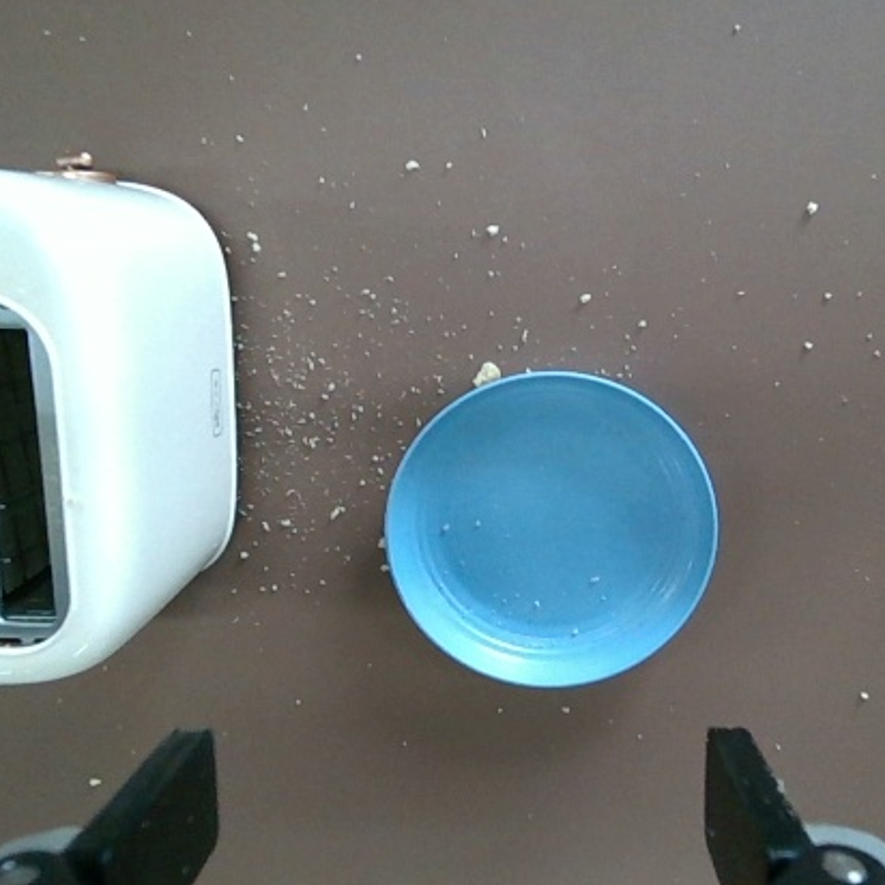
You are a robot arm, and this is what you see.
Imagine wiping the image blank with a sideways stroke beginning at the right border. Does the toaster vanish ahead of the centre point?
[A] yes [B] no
B
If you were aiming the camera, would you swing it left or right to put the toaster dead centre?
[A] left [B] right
A
